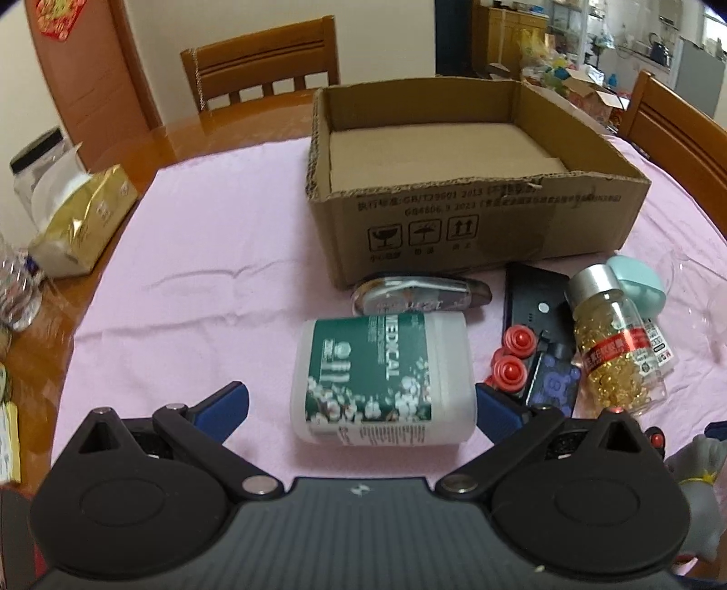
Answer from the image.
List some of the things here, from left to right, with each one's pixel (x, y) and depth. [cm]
wooden chair: [229, 67]; 62.7 cm
cardboard box: [442, 174]; 28.1 cm
cardboard box: [591, 98]; 198.4 cm
clear jar: [621, 369]; 13.8 cm

